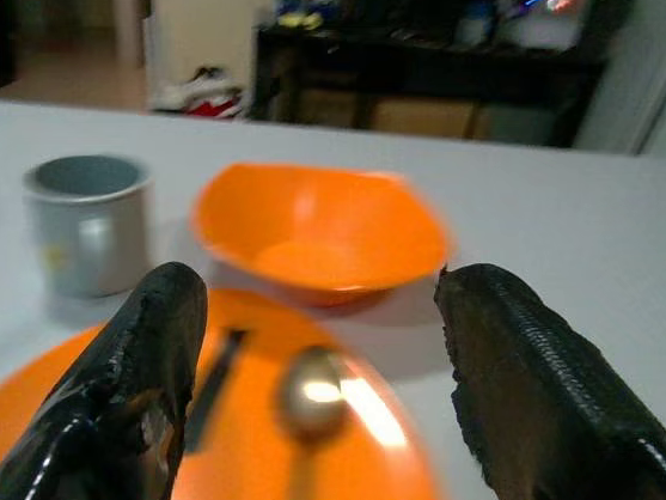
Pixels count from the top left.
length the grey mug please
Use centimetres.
10.1 cm
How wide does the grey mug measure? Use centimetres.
6.6 cm
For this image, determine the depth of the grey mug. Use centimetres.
30.7 cm
